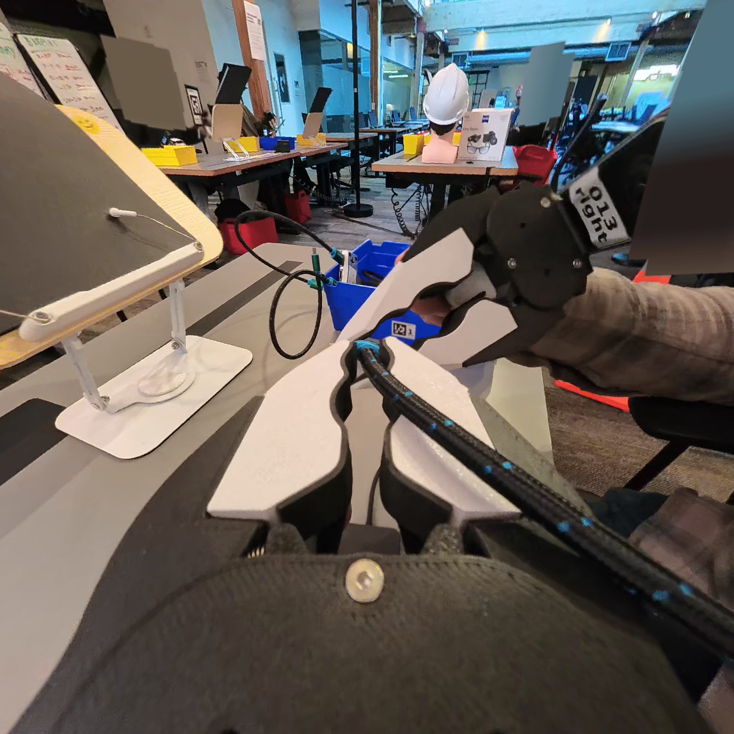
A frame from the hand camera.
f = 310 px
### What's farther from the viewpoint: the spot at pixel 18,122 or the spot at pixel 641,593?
spot at pixel 18,122

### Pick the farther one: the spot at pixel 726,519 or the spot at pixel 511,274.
spot at pixel 726,519

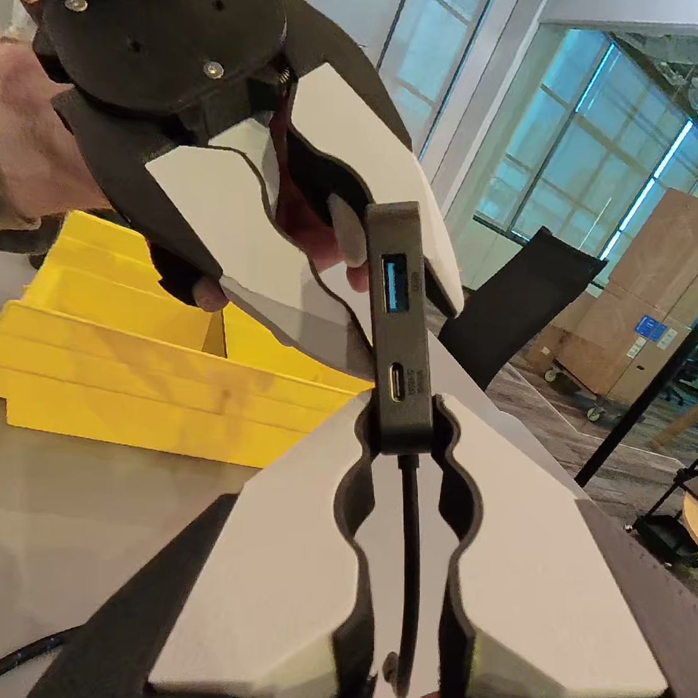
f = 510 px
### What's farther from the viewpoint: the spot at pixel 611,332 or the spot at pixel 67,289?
spot at pixel 611,332

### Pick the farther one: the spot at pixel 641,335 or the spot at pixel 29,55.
spot at pixel 641,335

